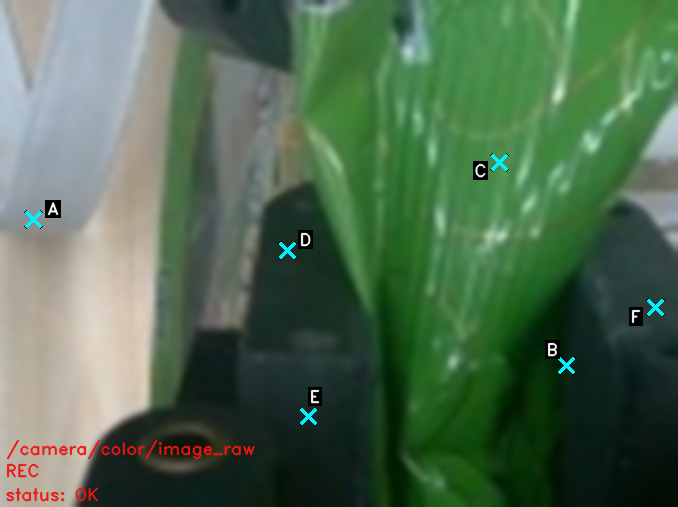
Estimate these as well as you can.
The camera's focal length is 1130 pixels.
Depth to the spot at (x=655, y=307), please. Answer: about 80 mm
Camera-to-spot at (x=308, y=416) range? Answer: about 76 mm
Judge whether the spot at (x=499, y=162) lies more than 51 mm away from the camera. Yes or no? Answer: yes
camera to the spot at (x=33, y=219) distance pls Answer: about 290 mm
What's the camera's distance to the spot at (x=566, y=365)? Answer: about 88 mm
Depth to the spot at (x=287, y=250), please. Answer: about 90 mm
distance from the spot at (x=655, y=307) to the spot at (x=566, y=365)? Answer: about 10 mm
